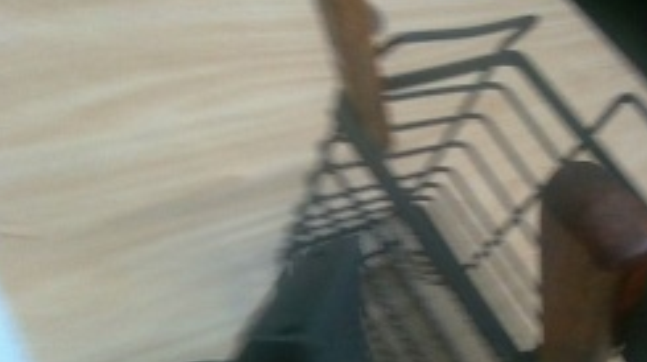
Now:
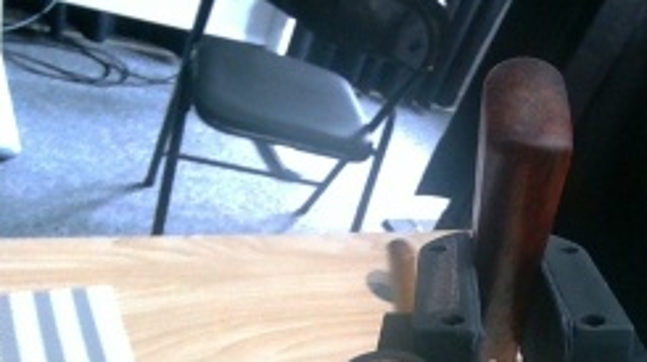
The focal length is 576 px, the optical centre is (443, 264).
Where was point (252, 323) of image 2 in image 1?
[132, 69]
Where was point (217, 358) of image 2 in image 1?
[75, 124]
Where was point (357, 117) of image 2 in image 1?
out of view
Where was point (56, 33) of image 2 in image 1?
out of view
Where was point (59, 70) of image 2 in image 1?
out of view
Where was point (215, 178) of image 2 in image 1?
out of view
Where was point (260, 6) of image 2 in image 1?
out of view
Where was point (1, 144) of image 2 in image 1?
out of view
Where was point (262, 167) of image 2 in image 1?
out of view
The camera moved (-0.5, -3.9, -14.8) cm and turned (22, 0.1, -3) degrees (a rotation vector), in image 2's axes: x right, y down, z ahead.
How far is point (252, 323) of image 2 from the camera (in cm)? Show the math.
Same point in image 1: (132, 69)
Lens distortion: small
Without the rotation = (132, 69) rotated by (-22, -0.1, 3) degrees = (153, 282)
Shift in x = 153 − 252 = -99 px
Pixels from centre = 153 − 443 = -290 px
Depth = (focal length × move right − pixels from centre × move ahead) / shift = (576 × (-0.5) − (-290) × (-14.8)) / (-99) = (-288 − 4292) / (-99) = -4580 / (-99) = 46.3 cm
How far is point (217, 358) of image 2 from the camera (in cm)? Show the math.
Same point in image 1: (75, 124)
Lens distortion: small
Without the rotation = (75, 124) rotated by (-22, -0.1, 3) degrees = (84, 330)
Shift in x = 84 − 217 = -133 px
Pixels from centre = 84 − 443 = -359 px
Depth = (focal length × move right − pixels from centre × move ahead) / shift = (576 × (-0.5) − (-359) × (-14.8)) / (-133) = (-288 − 5313.2) / (-133) = -5601.2 / (-133) = 42.1 cm
